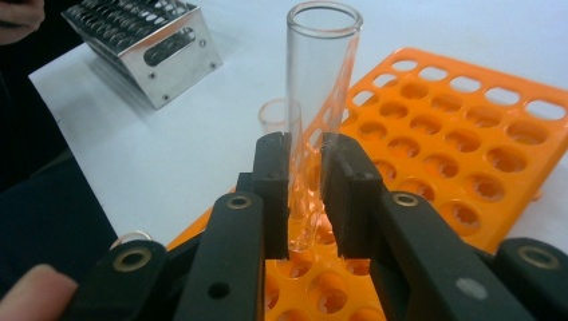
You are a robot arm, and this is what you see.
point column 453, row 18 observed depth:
31.8 cm.
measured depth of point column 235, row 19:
44.3 cm.
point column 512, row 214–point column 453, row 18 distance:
27.2 cm.
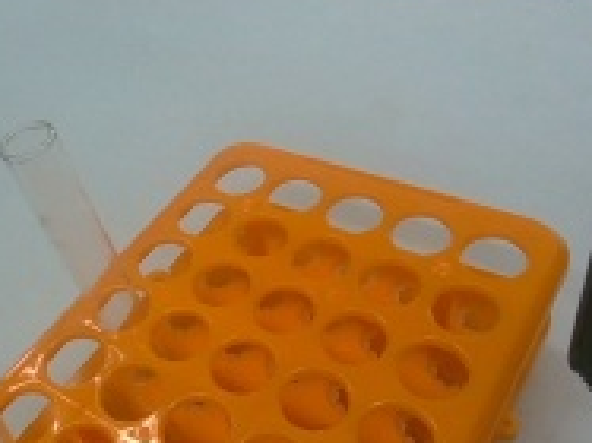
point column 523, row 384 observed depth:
24.0 cm.
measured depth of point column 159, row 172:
33.4 cm.
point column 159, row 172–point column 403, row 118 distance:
12.1 cm.
